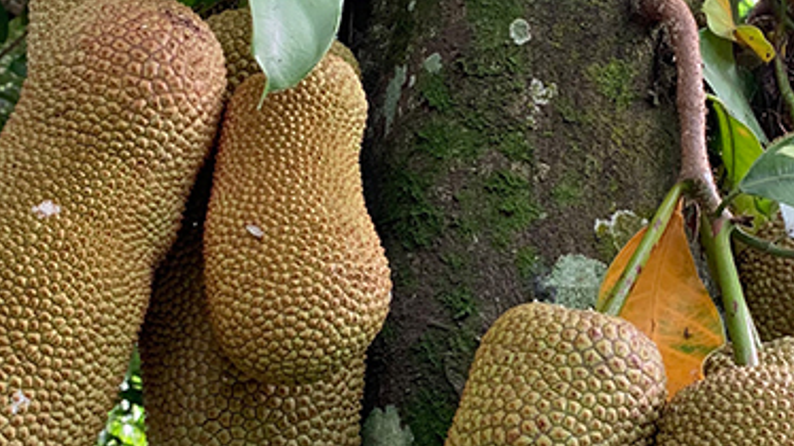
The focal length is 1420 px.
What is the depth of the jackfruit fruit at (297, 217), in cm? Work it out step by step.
Opposite edges: (256, 73), (299, 381)
Real size ~ 16.4 cm
Size in the image = sqrt((299 - 256)**2 + (381 - 73)**2) = 311 px
Depth = focal length * real size / size in the image = 1420 * 16.4 / 311 = 74.9 cm
